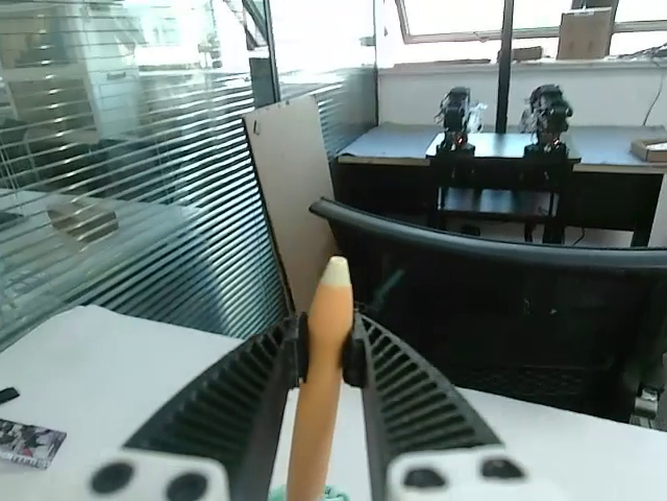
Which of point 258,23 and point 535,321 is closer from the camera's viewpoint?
point 535,321

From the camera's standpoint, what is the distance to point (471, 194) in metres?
1.222

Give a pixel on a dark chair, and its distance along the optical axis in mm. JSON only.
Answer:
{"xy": [499, 293], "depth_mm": 589}

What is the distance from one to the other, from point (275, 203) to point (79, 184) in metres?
0.433

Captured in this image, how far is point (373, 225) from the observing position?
571 millimetres

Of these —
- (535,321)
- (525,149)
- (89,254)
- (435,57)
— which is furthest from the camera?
(435,57)

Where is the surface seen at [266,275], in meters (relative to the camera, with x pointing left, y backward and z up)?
(0.214, -1.269, -0.066)

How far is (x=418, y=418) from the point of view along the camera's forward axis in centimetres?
9.3

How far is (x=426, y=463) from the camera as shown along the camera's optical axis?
78 mm

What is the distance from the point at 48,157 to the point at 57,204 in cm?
7.4

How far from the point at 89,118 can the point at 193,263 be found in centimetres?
36.5

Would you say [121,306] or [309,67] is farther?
[309,67]

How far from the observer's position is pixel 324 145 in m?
1.321

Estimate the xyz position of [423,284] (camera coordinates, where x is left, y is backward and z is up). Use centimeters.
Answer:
(-10.3, -62.0, -4.5)

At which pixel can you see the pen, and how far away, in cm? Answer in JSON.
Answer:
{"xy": [320, 376], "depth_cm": 13.7}

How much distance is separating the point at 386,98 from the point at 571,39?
62.1cm

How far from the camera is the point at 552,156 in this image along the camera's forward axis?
101.0cm

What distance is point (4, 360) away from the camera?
653 millimetres

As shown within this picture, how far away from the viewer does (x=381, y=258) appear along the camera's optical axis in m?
0.612
